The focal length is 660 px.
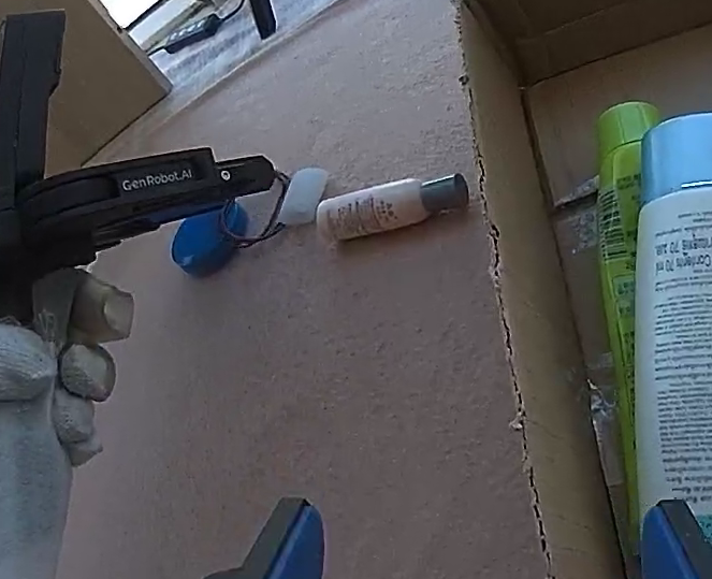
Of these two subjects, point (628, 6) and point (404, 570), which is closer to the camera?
point (404, 570)

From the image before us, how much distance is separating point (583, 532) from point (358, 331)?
15.2cm

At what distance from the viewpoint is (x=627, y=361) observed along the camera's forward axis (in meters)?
0.192

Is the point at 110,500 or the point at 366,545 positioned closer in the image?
the point at 366,545

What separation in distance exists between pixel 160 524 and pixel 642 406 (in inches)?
9.58

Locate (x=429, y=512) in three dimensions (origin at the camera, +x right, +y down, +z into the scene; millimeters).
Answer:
(25, 81, 229)

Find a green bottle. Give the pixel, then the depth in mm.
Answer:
[622,198], 211 mm

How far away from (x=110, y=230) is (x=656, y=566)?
23.2 centimetres

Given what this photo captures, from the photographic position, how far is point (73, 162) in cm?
59.8

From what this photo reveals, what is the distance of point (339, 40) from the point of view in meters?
0.428

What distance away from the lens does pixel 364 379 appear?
0.276 m

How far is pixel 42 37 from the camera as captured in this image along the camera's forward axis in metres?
0.244

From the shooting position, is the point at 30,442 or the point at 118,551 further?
the point at 118,551

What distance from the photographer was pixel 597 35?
27.3 centimetres

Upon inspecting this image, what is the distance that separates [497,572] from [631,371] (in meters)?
0.081

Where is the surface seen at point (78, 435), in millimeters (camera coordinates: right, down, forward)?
(-117, 57, 254)

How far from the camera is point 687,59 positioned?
0.830 ft

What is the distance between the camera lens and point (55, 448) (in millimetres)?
248

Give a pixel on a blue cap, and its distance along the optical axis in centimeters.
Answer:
[706, 156], 17.4 centimeters
